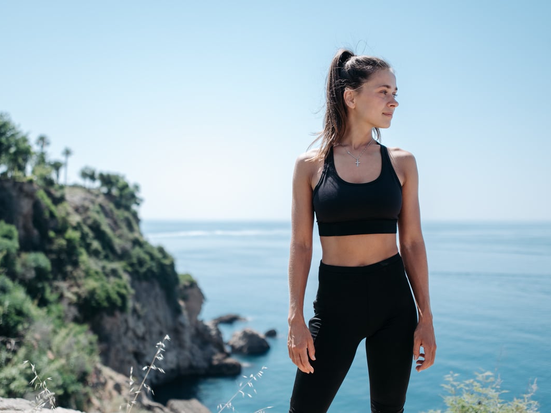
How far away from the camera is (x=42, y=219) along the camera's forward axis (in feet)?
90.1

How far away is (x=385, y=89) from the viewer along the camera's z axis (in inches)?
90.5

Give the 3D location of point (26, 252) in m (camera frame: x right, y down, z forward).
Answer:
(-13.89, 2.57, 24.90)

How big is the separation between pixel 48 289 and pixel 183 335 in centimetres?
1396

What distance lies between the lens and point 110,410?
53.6 ft

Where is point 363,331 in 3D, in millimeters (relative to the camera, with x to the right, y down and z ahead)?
(420, 598, 2168)

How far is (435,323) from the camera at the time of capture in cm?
2864

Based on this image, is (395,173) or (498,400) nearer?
(395,173)

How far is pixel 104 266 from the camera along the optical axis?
3027 cm

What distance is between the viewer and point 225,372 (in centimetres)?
3358

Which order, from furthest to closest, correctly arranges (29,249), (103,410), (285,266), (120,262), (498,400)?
(285,266), (120,262), (29,249), (103,410), (498,400)

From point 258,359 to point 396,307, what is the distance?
117 feet

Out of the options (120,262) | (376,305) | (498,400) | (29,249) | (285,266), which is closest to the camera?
(376,305)

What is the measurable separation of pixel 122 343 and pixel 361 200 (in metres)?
28.8

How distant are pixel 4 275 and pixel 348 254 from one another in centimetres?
2089

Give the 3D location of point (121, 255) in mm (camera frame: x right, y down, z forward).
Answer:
(-11887, 3791, 34535)

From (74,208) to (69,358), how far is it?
1870 cm

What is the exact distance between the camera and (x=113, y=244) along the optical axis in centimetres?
3406

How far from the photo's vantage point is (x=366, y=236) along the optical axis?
7.20ft

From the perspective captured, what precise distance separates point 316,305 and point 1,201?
90.3 feet

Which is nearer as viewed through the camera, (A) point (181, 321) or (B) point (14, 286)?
(B) point (14, 286)

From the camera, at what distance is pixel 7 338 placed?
50.2ft

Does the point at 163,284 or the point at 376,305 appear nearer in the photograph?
the point at 376,305
